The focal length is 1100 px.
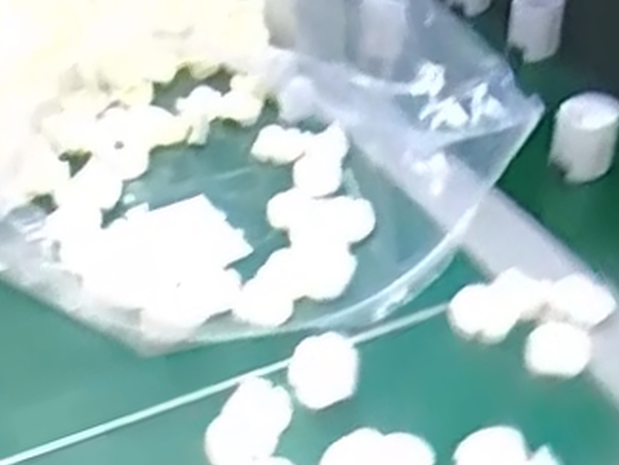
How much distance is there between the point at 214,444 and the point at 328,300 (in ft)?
0.359

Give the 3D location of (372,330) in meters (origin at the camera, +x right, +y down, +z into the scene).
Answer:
(0.028, 0.046, 0.522)

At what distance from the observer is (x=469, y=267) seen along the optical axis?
0.534 m

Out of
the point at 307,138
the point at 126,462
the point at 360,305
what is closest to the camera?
the point at 126,462

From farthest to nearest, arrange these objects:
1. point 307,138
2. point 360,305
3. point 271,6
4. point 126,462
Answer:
point 271,6
point 307,138
point 360,305
point 126,462

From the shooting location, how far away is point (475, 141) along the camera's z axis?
0.551 metres

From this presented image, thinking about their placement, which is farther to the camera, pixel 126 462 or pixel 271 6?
pixel 271 6

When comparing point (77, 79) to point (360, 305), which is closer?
point (360, 305)

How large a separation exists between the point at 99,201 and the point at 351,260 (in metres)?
0.145

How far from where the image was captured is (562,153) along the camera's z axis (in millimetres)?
630

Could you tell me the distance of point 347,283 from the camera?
54.5cm

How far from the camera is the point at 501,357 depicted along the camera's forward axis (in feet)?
1.687

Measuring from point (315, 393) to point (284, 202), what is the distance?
140mm

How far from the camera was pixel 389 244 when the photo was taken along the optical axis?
22.01 inches

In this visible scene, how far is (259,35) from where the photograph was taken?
72.2 centimetres

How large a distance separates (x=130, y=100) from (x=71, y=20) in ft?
0.256

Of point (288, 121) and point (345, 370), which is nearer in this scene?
point (345, 370)

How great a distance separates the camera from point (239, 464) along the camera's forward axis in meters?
0.450

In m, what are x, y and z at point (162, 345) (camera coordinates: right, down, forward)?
(-0.068, 0.053, 0.508)

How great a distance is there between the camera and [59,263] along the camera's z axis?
55.4cm

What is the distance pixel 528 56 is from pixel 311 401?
0.357 meters

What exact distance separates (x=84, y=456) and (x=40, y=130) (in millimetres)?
244

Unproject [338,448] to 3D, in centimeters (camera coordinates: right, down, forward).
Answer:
(1.1, 8.8, 45.2)
